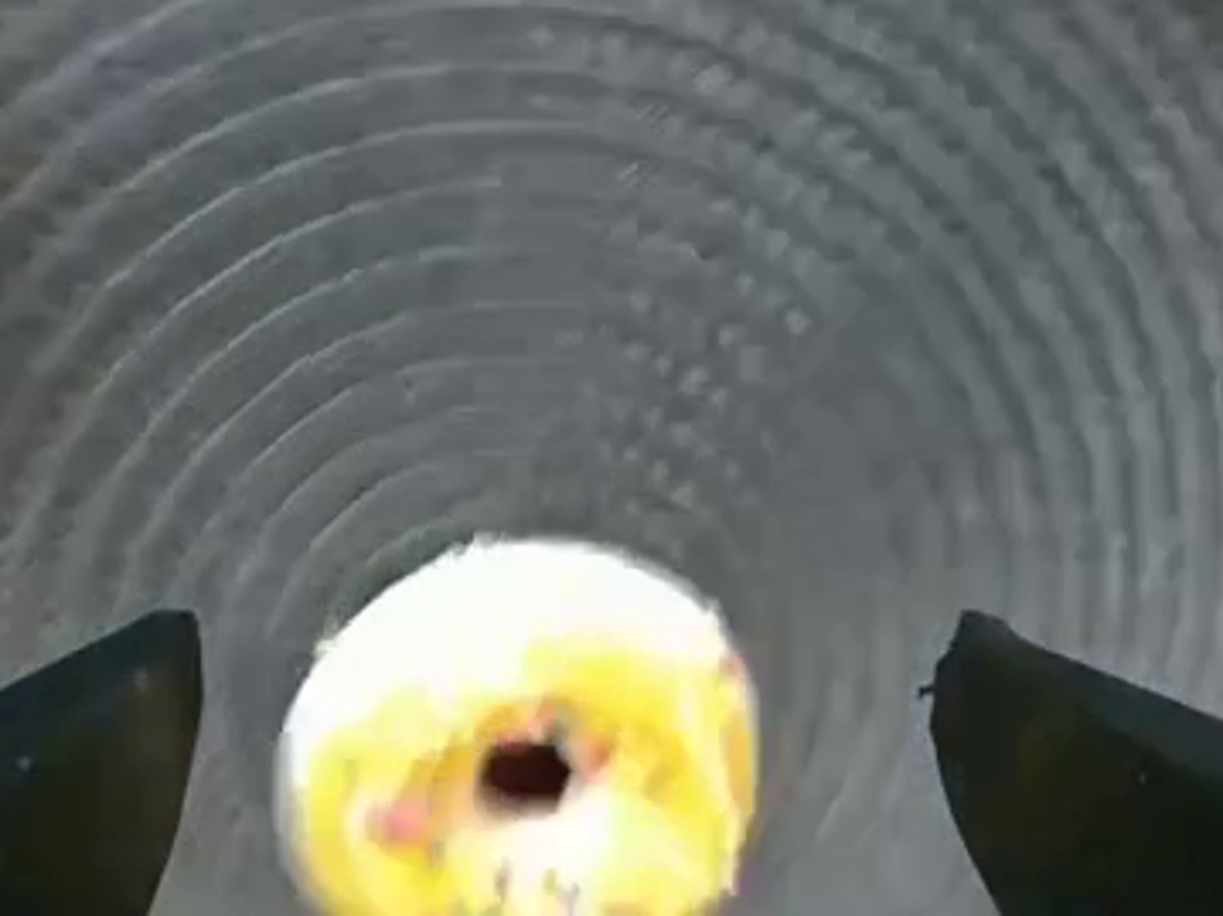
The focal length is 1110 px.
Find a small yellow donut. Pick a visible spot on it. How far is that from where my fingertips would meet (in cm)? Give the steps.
Where the fingertips would meet: pixel (583, 675), depth ~ 11.0 cm
Small yellow donut: pixel (516, 771), depth ~ 9.8 cm
Forward = object depth - fingertip depth = 9.8 - 11.0 = -1.2 cm
Right of the fingertips ~ -0.7 cm
Down from the fingertips ~ 0.7 cm
Total distance = sqrt(forward**2 + right**2 + down**2) = sqrt((-1.2)**2 + (-0.7)**2 + 0.7**2) = 1.6 cm
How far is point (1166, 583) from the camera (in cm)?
13.3
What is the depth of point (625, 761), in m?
0.10
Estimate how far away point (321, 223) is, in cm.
10.6
